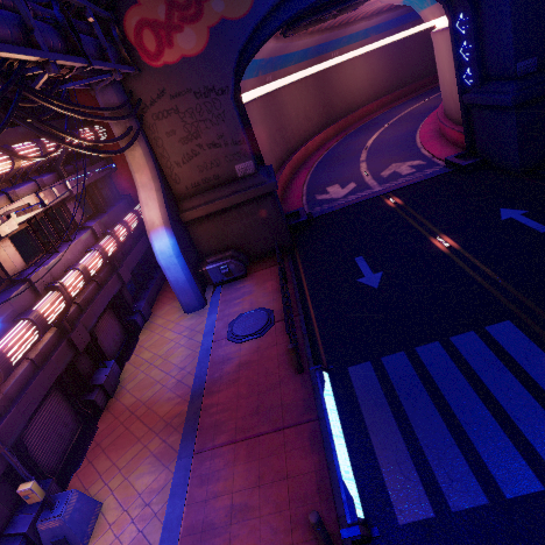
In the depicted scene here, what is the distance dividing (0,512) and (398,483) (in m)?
9.69

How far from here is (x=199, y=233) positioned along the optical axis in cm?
1994

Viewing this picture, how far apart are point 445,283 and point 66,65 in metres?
14.7

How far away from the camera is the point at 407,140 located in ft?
107

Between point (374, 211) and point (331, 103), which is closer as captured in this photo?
point (374, 211)

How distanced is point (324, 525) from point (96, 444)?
8500 millimetres

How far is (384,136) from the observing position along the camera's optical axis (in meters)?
36.5

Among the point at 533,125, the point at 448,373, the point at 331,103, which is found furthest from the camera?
the point at 331,103

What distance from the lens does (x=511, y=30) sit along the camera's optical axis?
1652 cm

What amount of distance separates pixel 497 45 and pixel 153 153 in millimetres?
17841

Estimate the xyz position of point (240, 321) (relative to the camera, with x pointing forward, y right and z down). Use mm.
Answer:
(15702, -1346, 1991)

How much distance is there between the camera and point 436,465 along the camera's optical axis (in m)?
8.61

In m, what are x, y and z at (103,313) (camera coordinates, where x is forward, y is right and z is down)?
(16.46, -7.47, 1.75)

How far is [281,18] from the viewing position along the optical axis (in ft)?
59.0

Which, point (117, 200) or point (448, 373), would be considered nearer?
point (448, 373)

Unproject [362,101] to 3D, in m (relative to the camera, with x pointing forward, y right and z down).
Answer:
(49.48, 12.32, -23.48)

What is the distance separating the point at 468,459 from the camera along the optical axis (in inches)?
334

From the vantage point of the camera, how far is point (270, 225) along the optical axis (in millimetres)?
19904

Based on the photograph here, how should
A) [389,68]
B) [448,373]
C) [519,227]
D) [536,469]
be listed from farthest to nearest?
[389,68] > [519,227] > [448,373] > [536,469]

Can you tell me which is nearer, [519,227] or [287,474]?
[287,474]

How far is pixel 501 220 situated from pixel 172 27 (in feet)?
55.1

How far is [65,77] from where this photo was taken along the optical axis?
37.7ft

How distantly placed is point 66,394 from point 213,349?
5.20 metres
